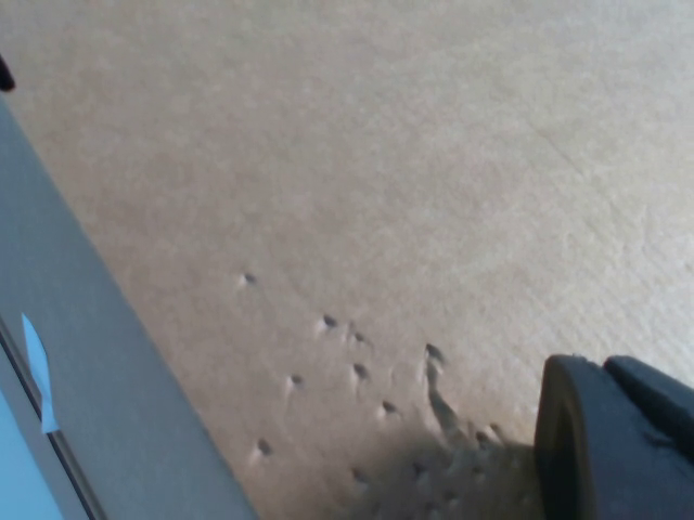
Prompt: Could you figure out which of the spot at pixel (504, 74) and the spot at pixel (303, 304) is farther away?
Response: The spot at pixel (504, 74)

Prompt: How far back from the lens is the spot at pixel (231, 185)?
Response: Roughly 13.2 cm

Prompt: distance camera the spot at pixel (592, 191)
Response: Roughly 15.7 cm

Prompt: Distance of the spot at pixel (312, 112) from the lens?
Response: Roughly 14.9 cm

